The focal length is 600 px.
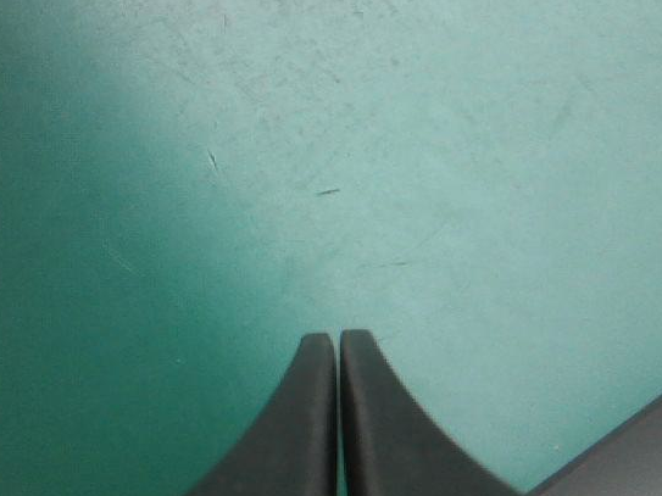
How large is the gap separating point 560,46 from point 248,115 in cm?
13.4

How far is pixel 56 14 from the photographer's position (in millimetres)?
278

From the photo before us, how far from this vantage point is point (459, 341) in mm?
222

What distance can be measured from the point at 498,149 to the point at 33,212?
19.2 centimetres

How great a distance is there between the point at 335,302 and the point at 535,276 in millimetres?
75

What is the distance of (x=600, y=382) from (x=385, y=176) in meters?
0.108

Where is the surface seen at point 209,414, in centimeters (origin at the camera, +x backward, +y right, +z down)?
(-22.2, -4.4, 6.0)

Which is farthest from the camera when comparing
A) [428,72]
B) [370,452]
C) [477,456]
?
[428,72]

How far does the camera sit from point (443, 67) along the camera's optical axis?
25.3 centimetres

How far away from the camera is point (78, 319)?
0.236m

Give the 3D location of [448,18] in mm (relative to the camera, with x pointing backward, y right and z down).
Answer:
(-259, 51, -100)

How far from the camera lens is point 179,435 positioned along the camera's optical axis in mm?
221

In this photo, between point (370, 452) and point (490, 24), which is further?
point (490, 24)

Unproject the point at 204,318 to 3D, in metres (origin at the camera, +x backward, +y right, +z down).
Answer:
(-0.232, -0.048, 0.027)

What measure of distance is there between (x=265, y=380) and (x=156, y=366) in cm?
4.2

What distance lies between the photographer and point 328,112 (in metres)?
0.252

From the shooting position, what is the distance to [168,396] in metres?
0.225

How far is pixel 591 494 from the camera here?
0.203 m

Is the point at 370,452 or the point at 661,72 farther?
the point at 661,72

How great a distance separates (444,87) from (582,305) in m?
0.102

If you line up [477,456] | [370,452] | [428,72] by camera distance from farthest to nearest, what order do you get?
[428,72], [477,456], [370,452]

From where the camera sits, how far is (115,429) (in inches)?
8.81

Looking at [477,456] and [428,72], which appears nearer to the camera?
[477,456]
